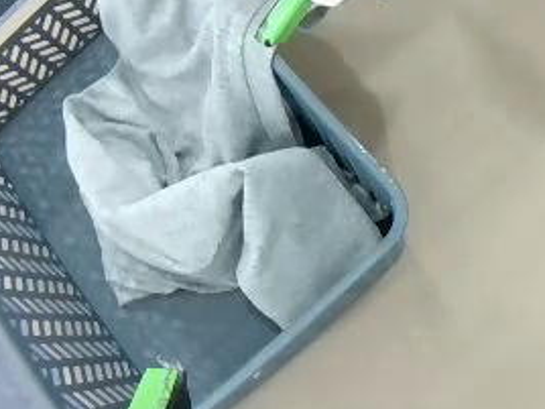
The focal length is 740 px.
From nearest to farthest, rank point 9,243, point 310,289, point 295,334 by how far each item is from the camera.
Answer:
point 295,334
point 310,289
point 9,243

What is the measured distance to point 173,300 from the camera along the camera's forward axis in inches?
19.91

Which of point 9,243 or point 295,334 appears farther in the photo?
point 9,243

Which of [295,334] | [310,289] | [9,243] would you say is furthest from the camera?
[9,243]

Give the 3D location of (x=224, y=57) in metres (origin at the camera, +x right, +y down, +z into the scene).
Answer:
(-0.027, -0.079, 0.394)

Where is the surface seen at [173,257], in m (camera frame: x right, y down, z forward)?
(-0.055, 0.030, 0.409)

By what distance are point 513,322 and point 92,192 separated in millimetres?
272

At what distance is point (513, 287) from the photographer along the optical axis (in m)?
0.452

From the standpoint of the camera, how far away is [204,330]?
19.56 inches

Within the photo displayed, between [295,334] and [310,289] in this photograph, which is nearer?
[295,334]

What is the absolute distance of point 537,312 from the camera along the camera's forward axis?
44.5cm

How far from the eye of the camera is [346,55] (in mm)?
506

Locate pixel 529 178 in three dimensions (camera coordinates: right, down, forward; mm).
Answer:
(167, -16, 460)

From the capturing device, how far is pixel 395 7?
50.2 cm

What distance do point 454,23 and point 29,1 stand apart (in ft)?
0.974

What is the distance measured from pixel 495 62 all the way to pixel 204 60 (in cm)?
20.0

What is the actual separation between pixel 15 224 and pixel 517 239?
347mm

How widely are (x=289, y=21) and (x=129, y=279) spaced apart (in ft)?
0.881

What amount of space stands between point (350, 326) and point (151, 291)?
140 mm

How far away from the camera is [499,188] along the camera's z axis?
1.522 ft

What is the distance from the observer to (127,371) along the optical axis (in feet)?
1.604

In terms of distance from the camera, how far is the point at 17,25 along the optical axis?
1.614 feet
